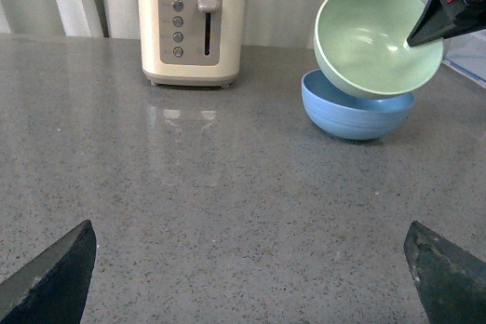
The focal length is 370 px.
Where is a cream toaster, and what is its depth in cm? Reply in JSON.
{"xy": [190, 17], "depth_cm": 49.6}
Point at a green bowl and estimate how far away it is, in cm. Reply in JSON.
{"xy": [375, 39], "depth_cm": 46.5}
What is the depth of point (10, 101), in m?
0.52
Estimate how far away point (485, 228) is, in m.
0.34
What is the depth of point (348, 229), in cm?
32.6
